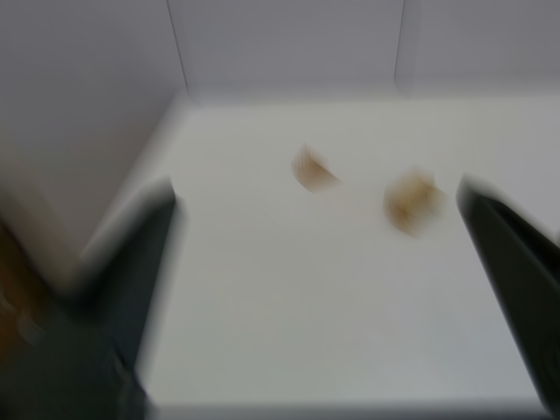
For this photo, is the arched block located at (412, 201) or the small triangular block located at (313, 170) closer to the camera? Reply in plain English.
That's the arched block.
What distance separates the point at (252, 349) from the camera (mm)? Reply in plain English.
Depth: 319 mm.
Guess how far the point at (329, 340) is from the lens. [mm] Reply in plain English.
319 mm or so.
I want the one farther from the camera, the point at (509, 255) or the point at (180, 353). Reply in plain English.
The point at (180, 353), I'd say.
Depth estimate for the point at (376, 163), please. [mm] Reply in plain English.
Maybe 521 mm.
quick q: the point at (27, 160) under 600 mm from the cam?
Nope.
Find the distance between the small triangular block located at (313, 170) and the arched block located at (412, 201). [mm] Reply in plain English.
Straight line: 148 mm.
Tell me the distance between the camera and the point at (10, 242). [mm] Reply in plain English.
1084 mm, roughly.
